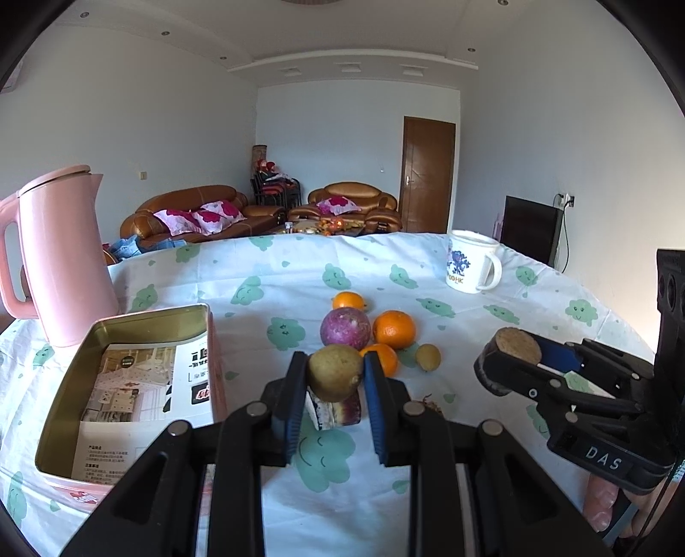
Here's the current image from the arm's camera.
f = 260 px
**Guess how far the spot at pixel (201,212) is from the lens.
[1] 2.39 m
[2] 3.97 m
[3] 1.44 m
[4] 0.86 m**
[1] 2.39 m

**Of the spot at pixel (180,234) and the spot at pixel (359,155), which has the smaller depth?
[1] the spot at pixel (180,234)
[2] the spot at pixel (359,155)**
[1] the spot at pixel (180,234)

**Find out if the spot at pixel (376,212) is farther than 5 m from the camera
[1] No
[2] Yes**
[1] No

